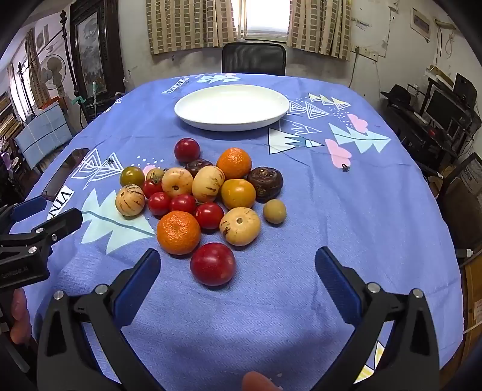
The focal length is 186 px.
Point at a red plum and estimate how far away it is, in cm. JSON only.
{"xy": [212, 264], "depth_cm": 14.6}
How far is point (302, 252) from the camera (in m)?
0.183
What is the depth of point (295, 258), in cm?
18.0
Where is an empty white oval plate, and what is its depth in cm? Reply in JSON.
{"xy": [192, 120], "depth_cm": 30.7}
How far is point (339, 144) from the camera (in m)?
0.317
